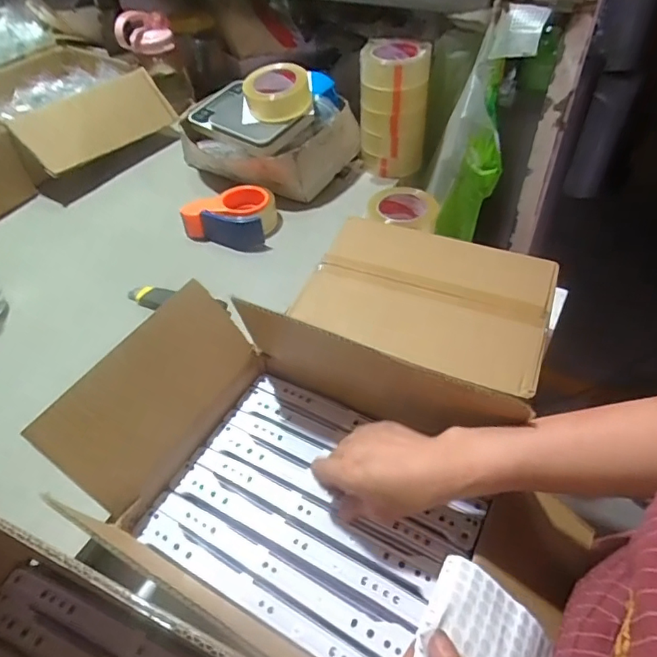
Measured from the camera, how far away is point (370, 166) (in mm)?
945

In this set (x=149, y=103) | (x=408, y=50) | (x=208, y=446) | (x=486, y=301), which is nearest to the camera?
(x=208, y=446)

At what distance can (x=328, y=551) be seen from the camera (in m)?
0.48

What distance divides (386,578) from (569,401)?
103.8cm

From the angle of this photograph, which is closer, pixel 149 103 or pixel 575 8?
pixel 575 8

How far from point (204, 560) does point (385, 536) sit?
0.574 ft

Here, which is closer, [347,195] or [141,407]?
[141,407]

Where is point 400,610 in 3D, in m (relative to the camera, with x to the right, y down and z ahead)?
(0.063, 0.248, 0.442)

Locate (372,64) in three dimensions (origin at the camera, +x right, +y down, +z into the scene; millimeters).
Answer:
(72, -435, 830)

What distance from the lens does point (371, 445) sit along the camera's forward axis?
0.45 metres

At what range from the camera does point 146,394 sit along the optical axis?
1.691 ft

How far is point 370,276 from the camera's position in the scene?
68.5 centimetres

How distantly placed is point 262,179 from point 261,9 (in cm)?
66.8

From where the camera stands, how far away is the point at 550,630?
0.42 metres

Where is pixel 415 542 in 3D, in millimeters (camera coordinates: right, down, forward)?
(83, 205, 481)

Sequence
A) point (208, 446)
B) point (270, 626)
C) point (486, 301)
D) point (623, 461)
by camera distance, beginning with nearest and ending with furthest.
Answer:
1. point (623, 461)
2. point (270, 626)
3. point (208, 446)
4. point (486, 301)

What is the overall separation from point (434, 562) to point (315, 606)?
11.6 cm

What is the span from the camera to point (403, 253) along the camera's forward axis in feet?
2.36

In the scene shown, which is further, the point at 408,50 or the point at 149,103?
the point at 149,103

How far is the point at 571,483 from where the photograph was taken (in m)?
0.40

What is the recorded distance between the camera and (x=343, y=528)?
495mm

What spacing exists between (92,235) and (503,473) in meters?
0.77

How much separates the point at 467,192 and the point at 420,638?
2.215ft
